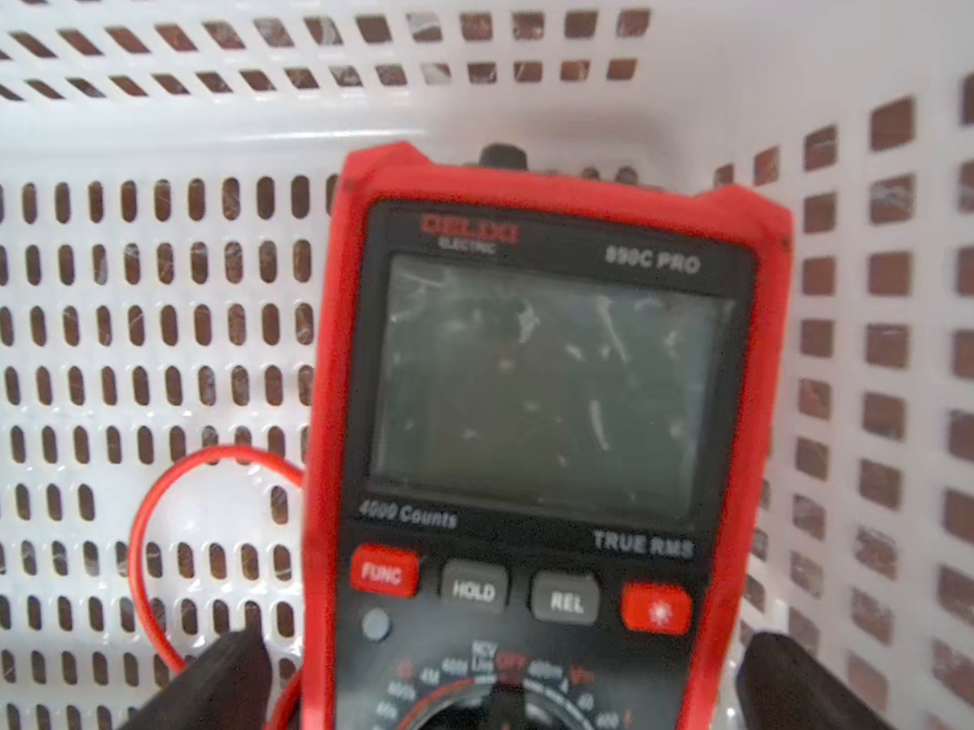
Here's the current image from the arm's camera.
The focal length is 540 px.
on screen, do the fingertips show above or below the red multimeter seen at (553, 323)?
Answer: In the photo, the fingertips are below the red multimeter seen at (553, 323).
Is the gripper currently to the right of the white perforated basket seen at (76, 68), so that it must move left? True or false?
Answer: true
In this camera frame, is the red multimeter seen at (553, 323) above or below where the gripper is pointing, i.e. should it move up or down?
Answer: Looks like up.
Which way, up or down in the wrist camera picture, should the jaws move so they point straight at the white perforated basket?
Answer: The gripper should go up.
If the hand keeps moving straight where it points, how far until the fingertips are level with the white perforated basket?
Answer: It's 6.9 cm.
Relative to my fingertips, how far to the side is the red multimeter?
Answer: Close to 0.8 cm to the right.
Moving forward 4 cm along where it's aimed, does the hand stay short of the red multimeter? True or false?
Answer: false
